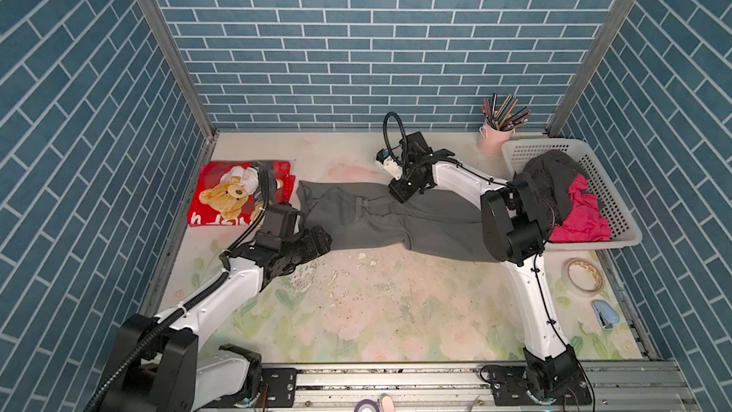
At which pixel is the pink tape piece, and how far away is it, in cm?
(389, 411), 69.9 cm
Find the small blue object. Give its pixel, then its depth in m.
(607, 316), 0.825 m
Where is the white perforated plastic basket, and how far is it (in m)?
(625, 232), 0.914 m
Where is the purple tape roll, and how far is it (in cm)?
(366, 401), 74.1 cm
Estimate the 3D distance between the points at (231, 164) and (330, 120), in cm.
35.8
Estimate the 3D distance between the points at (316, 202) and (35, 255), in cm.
59.4
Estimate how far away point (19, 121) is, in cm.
58.0
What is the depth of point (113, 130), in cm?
79.8
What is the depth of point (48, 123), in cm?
64.0
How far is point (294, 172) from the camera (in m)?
1.121
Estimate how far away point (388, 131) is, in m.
0.952
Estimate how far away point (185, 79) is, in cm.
107.8
